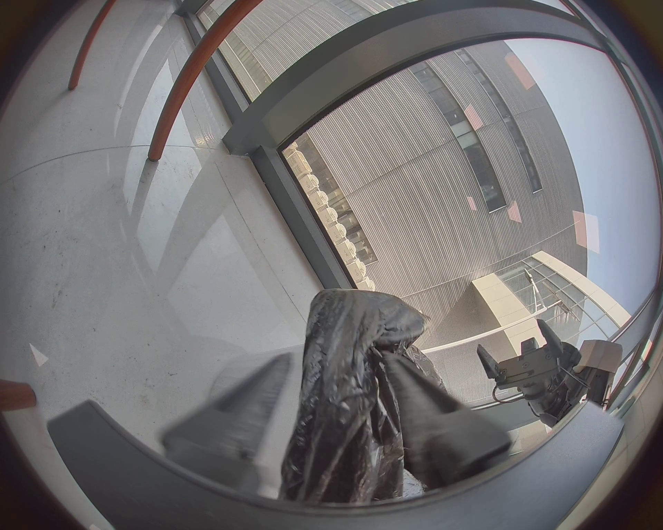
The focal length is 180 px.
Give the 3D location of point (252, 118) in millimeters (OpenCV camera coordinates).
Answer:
(-192, -358, 337)

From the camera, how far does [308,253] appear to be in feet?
1.68

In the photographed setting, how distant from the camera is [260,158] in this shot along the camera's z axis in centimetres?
45.1

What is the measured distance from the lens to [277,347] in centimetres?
33.1

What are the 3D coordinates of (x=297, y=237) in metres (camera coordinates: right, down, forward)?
(-0.098, -0.078, 0.506)

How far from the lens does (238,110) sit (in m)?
0.41

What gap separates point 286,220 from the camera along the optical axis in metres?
0.50

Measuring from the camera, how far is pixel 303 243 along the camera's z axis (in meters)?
0.51

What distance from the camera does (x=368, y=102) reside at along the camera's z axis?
0.49 metres

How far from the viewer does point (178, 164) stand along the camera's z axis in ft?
0.86

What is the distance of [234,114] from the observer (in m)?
0.42
